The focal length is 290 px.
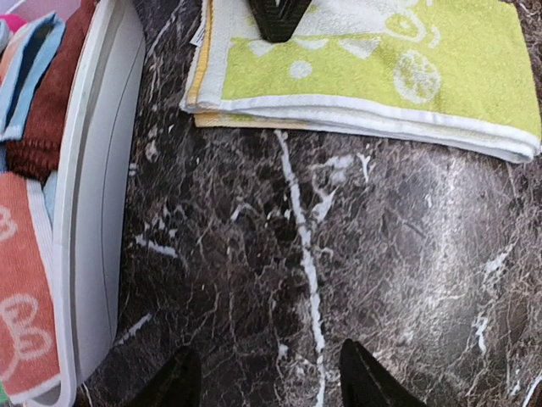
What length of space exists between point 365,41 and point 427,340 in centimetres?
19.3

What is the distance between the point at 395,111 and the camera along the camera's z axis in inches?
5.89

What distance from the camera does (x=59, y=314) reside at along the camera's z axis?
12.2 cm

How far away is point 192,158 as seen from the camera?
0.642 feet

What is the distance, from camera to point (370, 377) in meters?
0.065

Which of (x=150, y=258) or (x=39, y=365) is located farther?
(x=150, y=258)

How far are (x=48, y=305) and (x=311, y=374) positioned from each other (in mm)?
170

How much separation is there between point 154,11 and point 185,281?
23.9 centimetres

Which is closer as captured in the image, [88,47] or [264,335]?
[88,47]

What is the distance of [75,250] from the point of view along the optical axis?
0.135m

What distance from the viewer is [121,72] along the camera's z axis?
0.167m

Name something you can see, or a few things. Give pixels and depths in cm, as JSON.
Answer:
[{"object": "towel", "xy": [381, 76], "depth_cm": 15.3}]

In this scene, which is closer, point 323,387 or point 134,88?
point 323,387

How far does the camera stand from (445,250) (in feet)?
0.503

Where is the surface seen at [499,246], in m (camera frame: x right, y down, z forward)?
(0.152, 0.027, 0.143)

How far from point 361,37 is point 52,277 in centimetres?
24.0

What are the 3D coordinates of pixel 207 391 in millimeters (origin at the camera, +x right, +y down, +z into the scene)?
(-42, 140, 184)

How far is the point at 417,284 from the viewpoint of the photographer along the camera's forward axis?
0.513 feet
